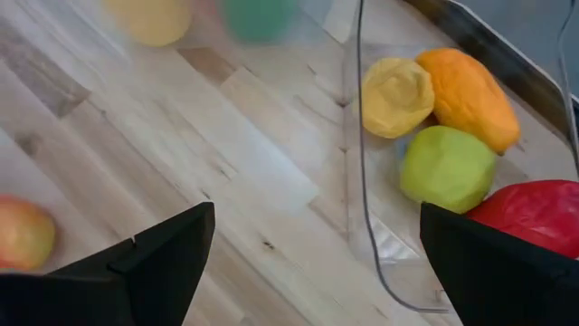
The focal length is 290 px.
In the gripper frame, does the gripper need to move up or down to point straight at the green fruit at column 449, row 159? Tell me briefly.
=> Go down.
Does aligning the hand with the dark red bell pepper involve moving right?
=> yes
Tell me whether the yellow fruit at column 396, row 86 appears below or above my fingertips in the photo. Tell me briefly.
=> In the photo, the yellow fruit at column 396, row 86 is above the fingertips.
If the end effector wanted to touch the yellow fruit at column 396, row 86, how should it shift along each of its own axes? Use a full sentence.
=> Move 8.1 centimetres to the right, 3.0 centimetres up and 16.4 centimetres forward.
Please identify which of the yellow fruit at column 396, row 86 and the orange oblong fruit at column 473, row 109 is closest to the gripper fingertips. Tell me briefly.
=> the yellow fruit
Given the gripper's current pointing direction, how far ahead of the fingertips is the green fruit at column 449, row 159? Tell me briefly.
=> Looks like 12.3 centimetres.
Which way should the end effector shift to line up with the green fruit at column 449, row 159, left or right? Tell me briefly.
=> Right, as far as I can tell.
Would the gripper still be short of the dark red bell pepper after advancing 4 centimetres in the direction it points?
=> yes
